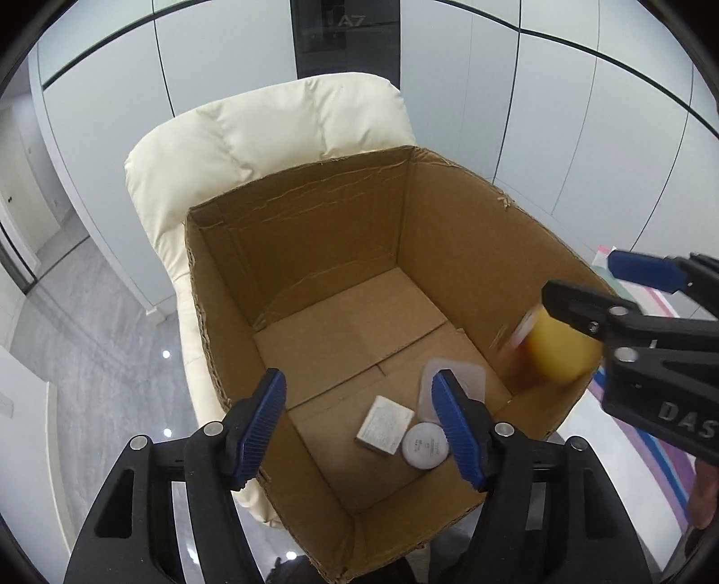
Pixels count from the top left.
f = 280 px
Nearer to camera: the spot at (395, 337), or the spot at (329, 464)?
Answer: Going with the spot at (329, 464).
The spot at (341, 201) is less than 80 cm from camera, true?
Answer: yes
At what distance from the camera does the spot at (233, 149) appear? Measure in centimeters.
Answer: Around 35.8 cm.
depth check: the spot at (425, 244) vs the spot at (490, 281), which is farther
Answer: The spot at (425, 244), I'd say.
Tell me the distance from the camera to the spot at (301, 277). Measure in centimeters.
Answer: I'd say 37.5 cm.
